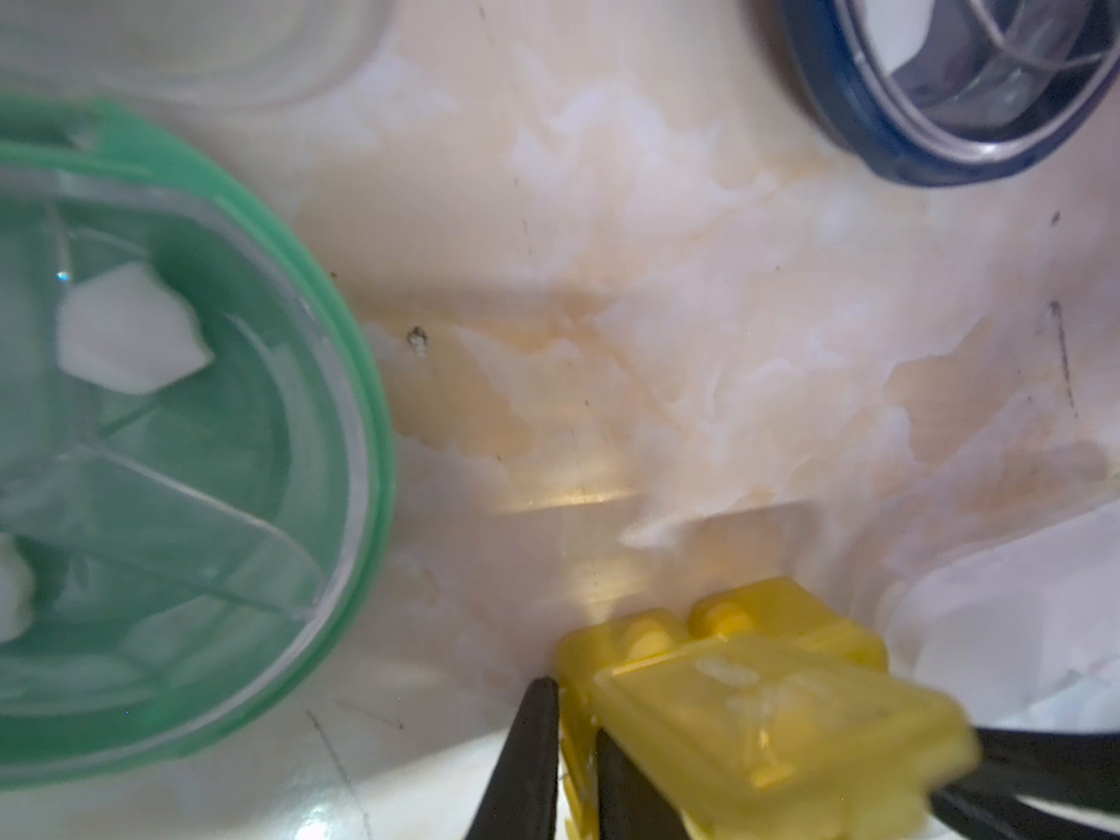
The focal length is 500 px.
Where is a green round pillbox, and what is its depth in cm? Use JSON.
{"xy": [87, 430], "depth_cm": 5.8}
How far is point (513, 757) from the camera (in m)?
0.073
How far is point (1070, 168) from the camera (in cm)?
10.7
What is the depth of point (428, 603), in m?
0.085
